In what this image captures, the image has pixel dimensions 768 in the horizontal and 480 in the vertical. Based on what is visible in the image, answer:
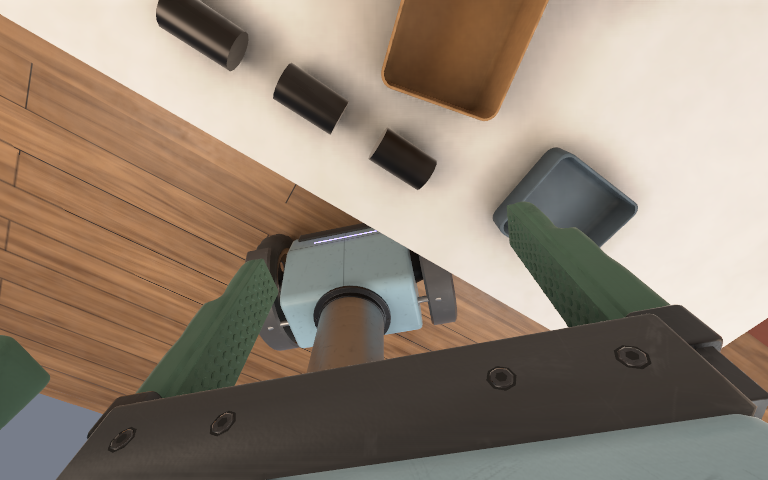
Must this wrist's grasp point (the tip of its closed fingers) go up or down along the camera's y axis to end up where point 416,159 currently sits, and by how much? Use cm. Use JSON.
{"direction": "up", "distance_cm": 7.4}

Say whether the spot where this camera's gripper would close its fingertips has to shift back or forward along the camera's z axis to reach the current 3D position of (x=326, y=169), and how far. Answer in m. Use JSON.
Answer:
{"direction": "forward", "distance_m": 0.166}

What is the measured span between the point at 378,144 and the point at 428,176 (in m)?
0.051

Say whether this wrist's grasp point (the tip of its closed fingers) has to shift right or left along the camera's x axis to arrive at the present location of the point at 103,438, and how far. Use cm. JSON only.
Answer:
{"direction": "left", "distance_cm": 5.5}

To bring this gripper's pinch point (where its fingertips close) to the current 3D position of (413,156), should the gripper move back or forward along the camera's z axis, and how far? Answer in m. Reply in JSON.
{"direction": "forward", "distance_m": 0.130}

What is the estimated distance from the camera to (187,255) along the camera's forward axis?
1.193 meters

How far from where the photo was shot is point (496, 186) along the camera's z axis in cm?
32.8

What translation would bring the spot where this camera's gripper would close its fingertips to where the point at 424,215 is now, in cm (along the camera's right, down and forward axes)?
(4.1, -3.0, 18.9)

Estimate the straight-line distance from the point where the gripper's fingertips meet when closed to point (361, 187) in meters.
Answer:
0.185

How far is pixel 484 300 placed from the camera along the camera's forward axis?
1294 mm

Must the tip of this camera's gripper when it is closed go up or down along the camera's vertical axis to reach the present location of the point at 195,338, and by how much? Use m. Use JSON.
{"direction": "down", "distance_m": 0.027}

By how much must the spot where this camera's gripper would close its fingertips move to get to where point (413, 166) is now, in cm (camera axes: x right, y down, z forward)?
(2.5, -6.8, 13.1)

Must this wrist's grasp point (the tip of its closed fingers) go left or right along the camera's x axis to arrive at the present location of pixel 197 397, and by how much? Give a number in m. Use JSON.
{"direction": "left", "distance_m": 0.039}

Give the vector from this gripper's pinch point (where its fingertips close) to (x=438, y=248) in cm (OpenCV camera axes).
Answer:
(5.8, 0.4, 20.7)

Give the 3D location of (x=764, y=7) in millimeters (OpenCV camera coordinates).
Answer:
(298, -182, 261)

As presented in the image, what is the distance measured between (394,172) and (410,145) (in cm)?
2.6

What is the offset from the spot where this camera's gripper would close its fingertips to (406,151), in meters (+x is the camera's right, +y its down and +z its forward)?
(0.018, -0.080, 0.128)

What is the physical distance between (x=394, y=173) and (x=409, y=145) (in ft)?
0.088

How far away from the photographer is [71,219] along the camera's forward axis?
1125 millimetres

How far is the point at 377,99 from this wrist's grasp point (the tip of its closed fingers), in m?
0.188
